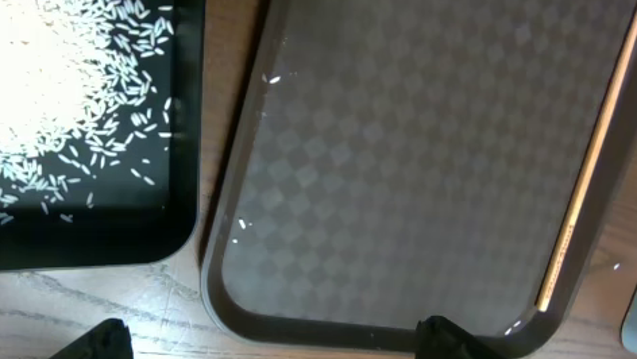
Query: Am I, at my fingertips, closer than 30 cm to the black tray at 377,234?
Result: yes
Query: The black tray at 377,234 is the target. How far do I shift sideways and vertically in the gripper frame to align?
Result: 7.1 cm to the right; 8.6 cm down
